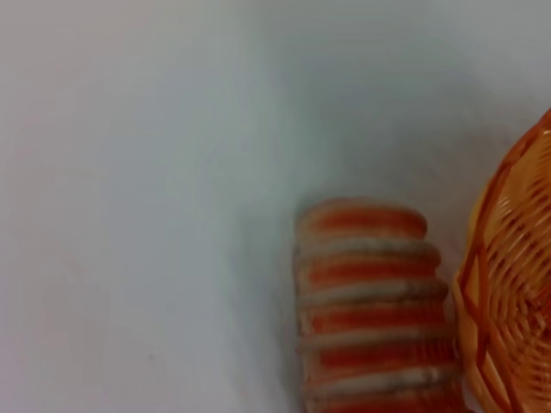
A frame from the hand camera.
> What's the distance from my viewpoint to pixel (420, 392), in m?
0.186 metres
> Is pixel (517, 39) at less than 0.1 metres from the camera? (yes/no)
No
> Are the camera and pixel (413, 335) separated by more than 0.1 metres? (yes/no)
Yes
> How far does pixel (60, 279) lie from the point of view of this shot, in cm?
20.2 centimetres
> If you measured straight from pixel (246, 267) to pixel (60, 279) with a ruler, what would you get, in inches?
2.9 inches
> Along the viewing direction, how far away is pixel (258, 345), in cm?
21.2 centimetres
